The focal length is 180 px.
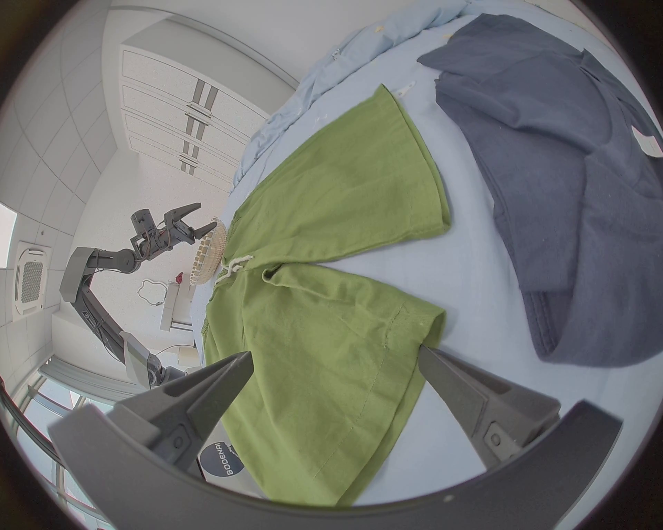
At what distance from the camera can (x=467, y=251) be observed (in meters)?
0.09

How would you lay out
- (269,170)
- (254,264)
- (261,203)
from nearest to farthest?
(254,264) < (261,203) < (269,170)

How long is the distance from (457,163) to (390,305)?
0.379ft

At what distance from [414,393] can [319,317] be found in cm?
9.3

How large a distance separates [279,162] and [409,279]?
1.598 ft

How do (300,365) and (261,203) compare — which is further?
(261,203)

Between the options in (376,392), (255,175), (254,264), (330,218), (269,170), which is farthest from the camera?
(255,175)

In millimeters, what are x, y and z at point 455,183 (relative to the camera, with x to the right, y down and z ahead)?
(88, -58, 103)

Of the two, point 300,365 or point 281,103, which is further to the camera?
point 281,103

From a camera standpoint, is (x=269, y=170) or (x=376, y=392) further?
(x=269, y=170)

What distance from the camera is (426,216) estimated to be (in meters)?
0.11

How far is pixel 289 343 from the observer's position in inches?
6.24

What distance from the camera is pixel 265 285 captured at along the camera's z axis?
8.55 inches

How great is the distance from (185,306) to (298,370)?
3.55 meters

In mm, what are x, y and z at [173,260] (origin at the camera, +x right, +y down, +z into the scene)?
(-2641, -81, 2409)

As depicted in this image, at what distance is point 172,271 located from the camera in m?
2.44

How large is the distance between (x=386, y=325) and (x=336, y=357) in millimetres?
48

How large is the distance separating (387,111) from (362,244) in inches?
7.00

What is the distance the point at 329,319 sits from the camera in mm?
143

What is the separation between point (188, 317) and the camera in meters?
2.59

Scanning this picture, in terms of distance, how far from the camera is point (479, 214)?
0.09 m

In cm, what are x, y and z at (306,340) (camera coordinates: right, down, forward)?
(-2.1, 6.6, 15.1)

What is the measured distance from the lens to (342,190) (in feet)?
0.56
